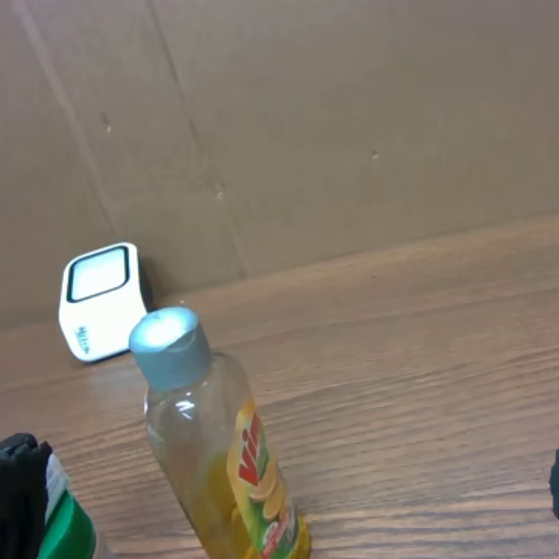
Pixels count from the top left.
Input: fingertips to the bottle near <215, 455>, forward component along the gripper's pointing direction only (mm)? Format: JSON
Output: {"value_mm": 97}
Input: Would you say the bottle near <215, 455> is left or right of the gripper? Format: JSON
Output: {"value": "left"}
